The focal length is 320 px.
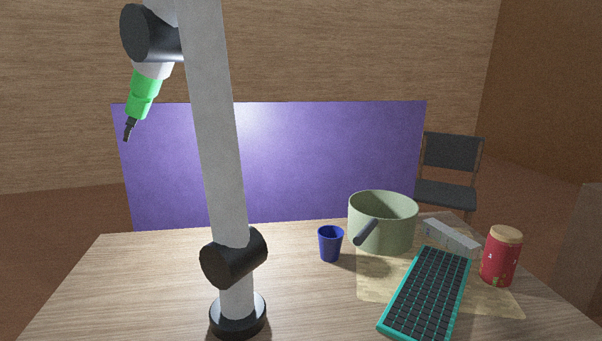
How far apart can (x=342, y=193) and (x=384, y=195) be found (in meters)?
0.353

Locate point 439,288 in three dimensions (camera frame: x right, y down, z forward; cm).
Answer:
(32.2, 27.3, 74.3)

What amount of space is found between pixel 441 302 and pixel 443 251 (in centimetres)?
21.2

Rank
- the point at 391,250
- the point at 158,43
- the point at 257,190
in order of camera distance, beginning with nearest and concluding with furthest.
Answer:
1. the point at 158,43
2. the point at 391,250
3. the point at 257,190

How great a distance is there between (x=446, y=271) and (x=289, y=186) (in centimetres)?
68.6

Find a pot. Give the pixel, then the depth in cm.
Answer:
(385, 230), 85.7 cm

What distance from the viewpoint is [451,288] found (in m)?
0.740

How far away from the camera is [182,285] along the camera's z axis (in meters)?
0.764

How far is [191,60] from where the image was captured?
0.482 meters

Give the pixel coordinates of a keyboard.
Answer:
[427, 298]

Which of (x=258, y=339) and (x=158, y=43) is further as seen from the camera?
(x=258, y=339)

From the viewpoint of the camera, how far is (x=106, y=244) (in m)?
0.919

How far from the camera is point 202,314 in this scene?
0.680 meters

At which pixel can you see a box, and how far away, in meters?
(451,239), 0.907 meters

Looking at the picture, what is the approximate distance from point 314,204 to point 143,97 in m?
0.881

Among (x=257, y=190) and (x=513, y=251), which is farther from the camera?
(x=257, y=190)

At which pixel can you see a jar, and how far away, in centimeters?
(500, 256), 74.0 centimeters

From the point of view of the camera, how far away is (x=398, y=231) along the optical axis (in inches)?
33.83

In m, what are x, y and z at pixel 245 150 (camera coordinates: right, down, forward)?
(-0.213, -0.078, 1.238)

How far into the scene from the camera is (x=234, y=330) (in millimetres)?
602

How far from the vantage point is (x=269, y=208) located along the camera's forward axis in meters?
1.339
